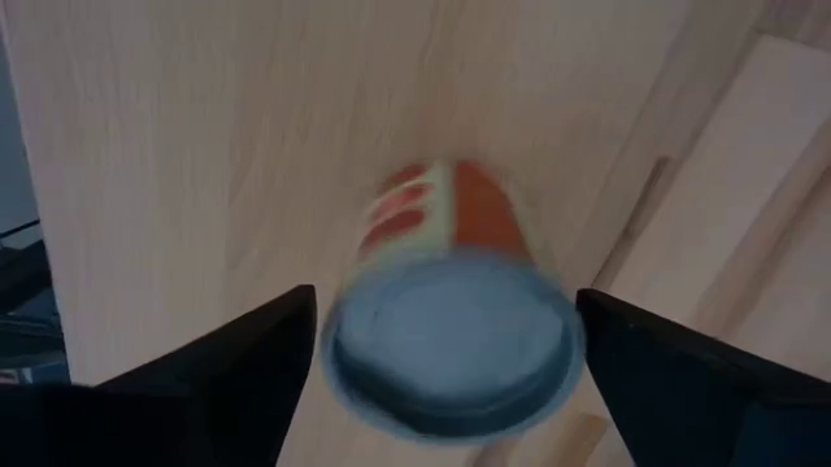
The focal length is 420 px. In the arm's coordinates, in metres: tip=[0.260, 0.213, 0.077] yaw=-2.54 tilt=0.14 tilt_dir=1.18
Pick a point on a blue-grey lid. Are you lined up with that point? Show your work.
Blue-grey lid: at (447, 339)
Spot straight below the gripper: (457, 311)
Gap right in the image ≈ -0.002 m
Gap up in the image ≈ -0.003 m
Image right, in the arm's axes = (cos(yaw), sin(yaw)) = (cos(-2.54), sin(-2.54)) = (-0.824, -0.566)
Image up, in the arm's axes = (-sin(yaw), cos(yaw)) = (0.566, -0.824)
Move = gap right × image right + gap up × image up = -0.002 × (-0.824, -0.566) + (-0.003) × (0.566, -0.824) = (0.000, 0.004) m
Goal = tip + move = (0.260, 0.213) + (0.000, 0.004) = (0.260, 0.217) m
Distance to move = √(0.000² + 0.004²) = 0.004 m
Lined up (within 0.02 m)? 0.004 < 0.02, so yes
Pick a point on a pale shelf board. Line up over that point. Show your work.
Pale shelf board: at (195, 155)
Spot straight below the gripper: (457, 311)
Gap right in the image ≈ -0.094 m
Gap up in the image ≈ 0.029 m
Image right, in the arm's axes = (cos(yaw), sin(yaw)) = (cos(-2.54), sin(-2.54)) = (-0.824, -0.566)
Image up, in the arm's axes = (-sin(yaw), cos(yaw)) = (0.566, -0.824)
Move = gap right × image right + gap up × image up = -0.094 × (-0.824, -0.566) + 0.029 × (0.566, -0.824) = (0.094, 0.029) m
Goal = tip + move = (0.260, 0.213) + (0.094, 0.029) = (0.354, 0.242) m
Distance to move = √(0.094² + 0.029²) = 0.098 m
Already lined up (within 0.02 m)? 0.098 ≥ 0.02, so no
